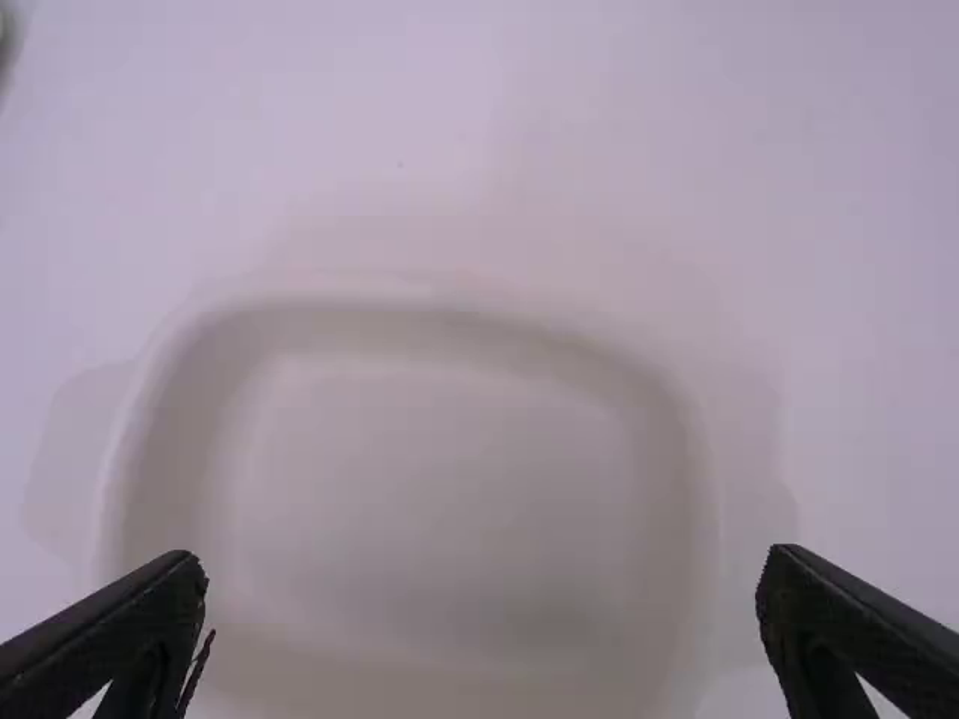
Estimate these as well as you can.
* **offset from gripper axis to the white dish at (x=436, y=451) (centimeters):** left by 1.8, down by 5.2
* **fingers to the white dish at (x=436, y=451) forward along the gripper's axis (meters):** 0.114
